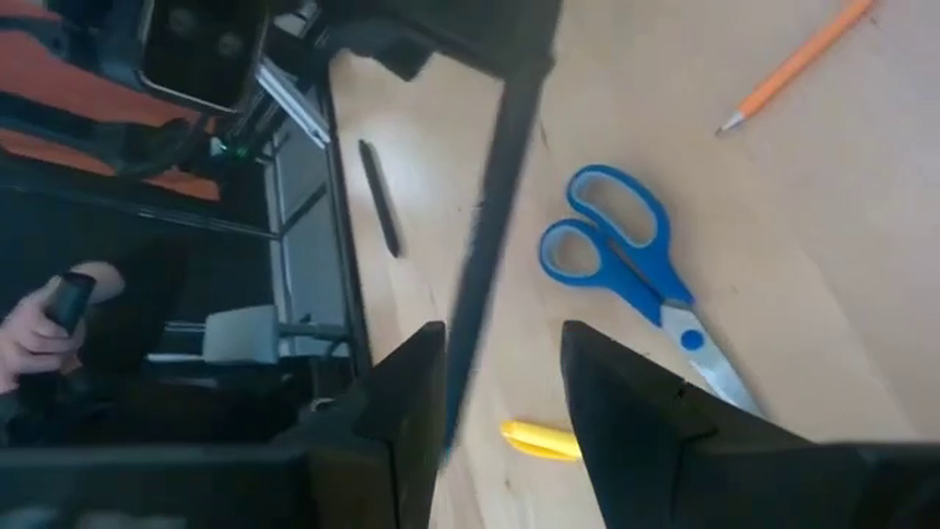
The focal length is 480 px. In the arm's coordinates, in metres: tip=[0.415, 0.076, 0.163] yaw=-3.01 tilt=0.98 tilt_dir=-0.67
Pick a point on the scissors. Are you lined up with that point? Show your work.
Scissors: at (644, 281)
Going straight down, the gripper lands at: (750, 374)
Offset right in the image ≈ -0.043 m
Offset up in the image ≈ 0.051 m
Image right, in the arm's axes = (cos(yaw), sin(yaw)) = (cos(-3.01), sin(-3.01)) = (-0.991, -0.131)
Image up, in the arm's axes = (-sin(yaw), cos(yaw)) = (0.131, -0.991)
Move = offset right * image right + offset up * image up = -0.043 * (-0.991, -0.131) + 0.051 * (0.131, -0.991) = (0.049, -0.045) m
New position = tip + move = (0.415, 0.076) + (0.049, -0.045) = (0.464, 0.031) m
Length of the move = sqrt(0.049^2 + (-0.045)^2) = 0.067 m
Lined up (within 0.02 m)? 0.067 >= 0.02, so no
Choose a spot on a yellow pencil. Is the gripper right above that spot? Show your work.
Yellow pencil: at (817, 44)
Going straight down, the gripper lands at: (750, 374)
Offset right in the image ≈ 0.052 m
Offset up in the image ≈ 0.147 m
Image right, in the arm's axes = (cos(yaw), sin(yaw)) = (cos(-3.01), sin(-3.01)) = (-0.991, -0.131)
Image up, in the arm's axes = (-sin(yaw), cos(yaw)) = (0.131, -0.991)
Move = offset right * image right + offset up * image up = 0.052 * (-0.991, -0.131) + 0.147 * (0.131, -0.991) = (-0.032, -0.152) m
New position = tip + move = (0.415, 0.076) + (-0.032, -0.152) = (0.383, -0.076) m
Length of the move = sqrt((-0.032)^2 + (-0.152)^2) = 0.155 m
Lined up (within 0.02 m)? 0.155 >= 0.02, so no
